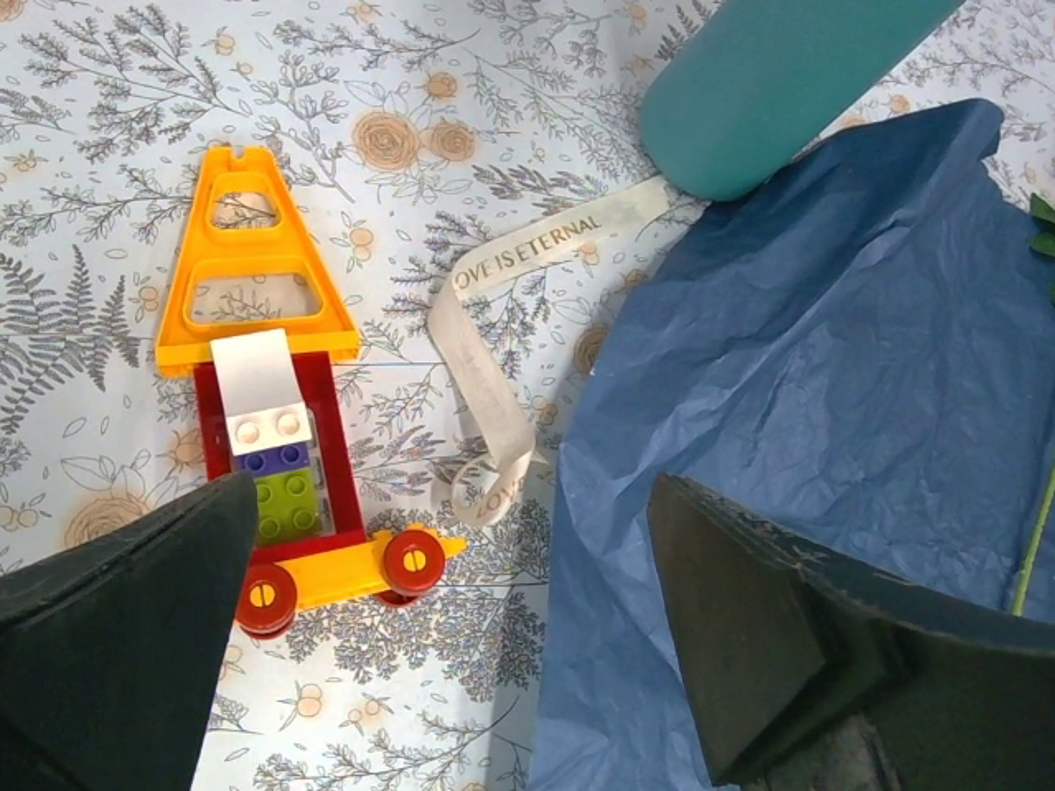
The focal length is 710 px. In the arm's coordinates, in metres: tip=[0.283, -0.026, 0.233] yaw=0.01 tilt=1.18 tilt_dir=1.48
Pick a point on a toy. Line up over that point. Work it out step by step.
Toy: pixel (256, 363)
Where the gripper would land: (356, 555)
Offset right in the picture ~ -0.049 m
Offset up in the picture ~ 0.077 m
Picture right, in the arm's axes = (cos(yaw), sin(yaw)) = (cos(0.01), sin(0.01)) = (1.000, 0.010)
Picture up, in the arm's axes = (-sin(yaw), cos(yaw)) = (-0.010, 1.000)
Move = offset right * picture right + offset up * picture up = -0.049 * (1.000, 0.010) + 0.077 * (-0.010, 1.000) = (-0.050, 0.077) m
New position = tip + move = (0.283, -0.026) + (-0.050, 0.077) = (0.233, 0.051) m
Distance to move = sqrt((-0.050)**2 + 0.077**2) = 0.092 m
Already lined up (within 0.02 m)? 0.092 >= 0.02, so no
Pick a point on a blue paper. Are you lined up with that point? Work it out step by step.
Blue paper: pixel (839, 366)
Where the gripper would land: (356, 555)
Offset right in the picture ~ 0.290 m
Offset up in the picture ~ 0.122 m
Picture right, in the arm's axes = (cos(yaw), sin(yaw)) = (cos(0.01), sin(0.01)) = (1.000, 0.010)
Picture up, in the arm's axes = (-sin(yaw), cos(yaw)) = (-0.010, 1.000)
Move = offset right * picture right + offset up * picture up = 0.290 * (1.000, 0.010) + 0.122 * (-0.010, 1.000) = (0.289, 0.125) m
New position = tip + move = (0.283, -0.026) + (0.289, 0.125) = (0.572, 0.099) m
Distance to move = sqrt(0.289**2 + 0.125**2) = 0.315 m
Lined up (within 0.02 m)? 0.315 >= 0.02, so no
